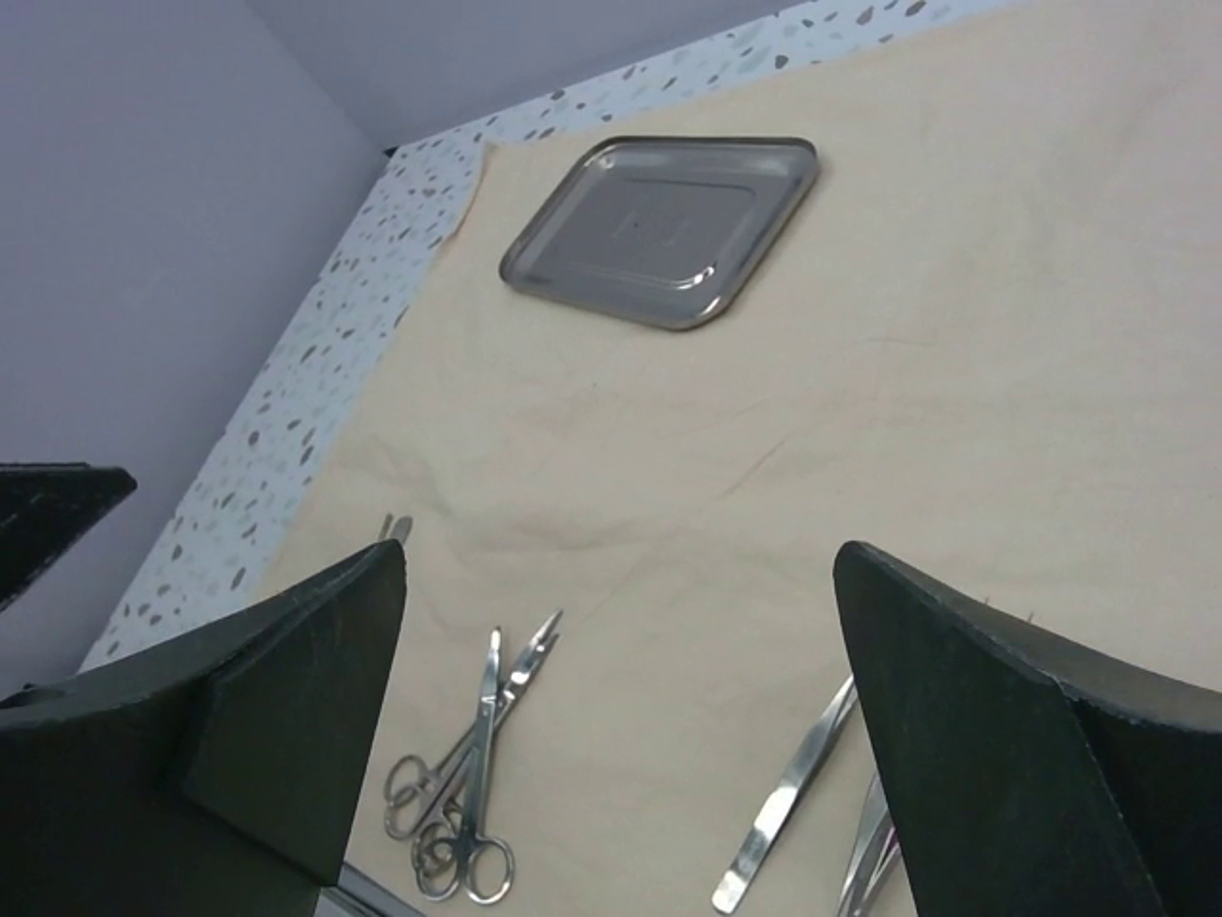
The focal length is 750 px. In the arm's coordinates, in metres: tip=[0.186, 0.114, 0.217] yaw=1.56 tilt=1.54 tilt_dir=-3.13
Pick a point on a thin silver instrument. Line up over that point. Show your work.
Thin silver instrument: at (816, 746)
Spot straight below the gripper: (894, 790)
Error right in the picture ≈ -0.028 m
Error up in the picture ≈ 0.021 m
Picture right, in the arm's axes = (cos(yaw), sin(yaw)) = (cos(1.56), sin(1.56)) = (0.011, 1.000)
Picture up, in the arm's axes = (-sin(yaw), cos(yaw)) = (-1.000, 0.011)
Move = error right * picture right + error up * picture up = -0.028 * (0.011, 1.000) + 0.021 * (-1.000, 0.011) = (-0.021, -0.028) m
Goal = tip + move = (0.186, 0.114) + (-0.021, -0.028) = (0.165, 0.086) m
Distance to move = sqrt((-0.021)^2 + (-0.028)^2) = 0.035 m
Lined up before the move (within 0.02 m)? 0.035 >= 0.02, so no
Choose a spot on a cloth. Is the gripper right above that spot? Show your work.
Cloth: at (961, 373)
Spot straight below the gripper: (894, 790)
Error right in the picture ≈ 0.072 m
Error up in the picture ≈ 0.181 m
Picture right, in the arm's axes = (cos(yaw), sin(yaw)) = (cos(1.56), sin(1.56)) = (0.011, 1.000)
Picture up, in the arm's axes = (-sin(yaw), cos(yaw)) = (-1.000, 0.011)
Move = error right * picture right + error up * picture up = 0.072 * (0.011, 1.000) + 0.181 * (-1.000, 0.011) = (-0.180, 0.074) m
Goal = tip + move = (0.186, 0.114) + (-0.180, 0.074) = (0.006, 0.188) m
Distance to move = sqrt((-0.180)^2 + 0.074^2) = 0.195 m
Lined up (within 0.02 m)? 0.195 >= 0.02, so no
